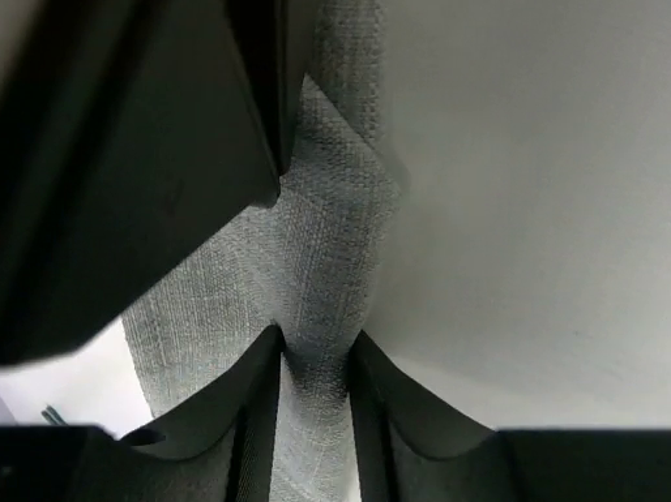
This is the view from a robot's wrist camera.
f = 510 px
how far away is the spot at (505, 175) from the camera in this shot 0.095 m
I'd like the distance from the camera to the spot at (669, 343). 0.096 m
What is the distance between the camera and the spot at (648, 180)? 0.082 m
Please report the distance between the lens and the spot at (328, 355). 0.137 m
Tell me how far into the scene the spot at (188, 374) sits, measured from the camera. 0.164 m
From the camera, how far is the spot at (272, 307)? 0.140 m
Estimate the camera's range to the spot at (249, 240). 0.131 m
